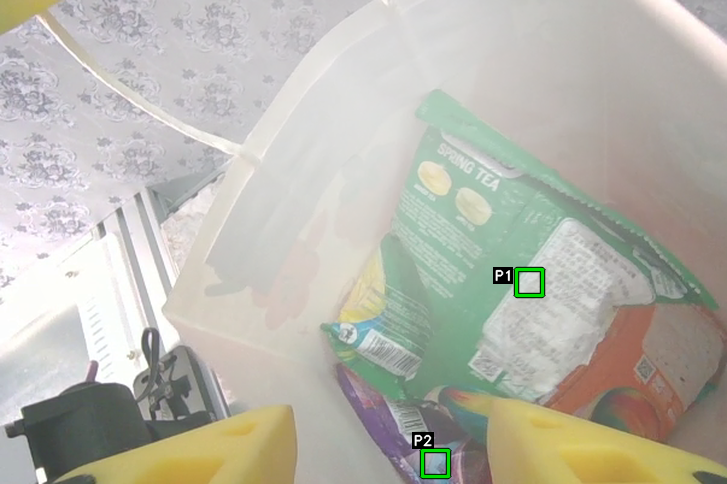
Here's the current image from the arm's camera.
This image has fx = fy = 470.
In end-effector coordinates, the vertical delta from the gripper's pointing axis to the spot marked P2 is 12.1 centimeters down.
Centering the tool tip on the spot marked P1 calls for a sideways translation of 5.4 centimeters to the right.
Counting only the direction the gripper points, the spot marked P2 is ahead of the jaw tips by 9.2 centimeters.
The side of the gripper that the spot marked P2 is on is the right.
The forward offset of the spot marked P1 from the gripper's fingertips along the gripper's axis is 8.9 centimeters.
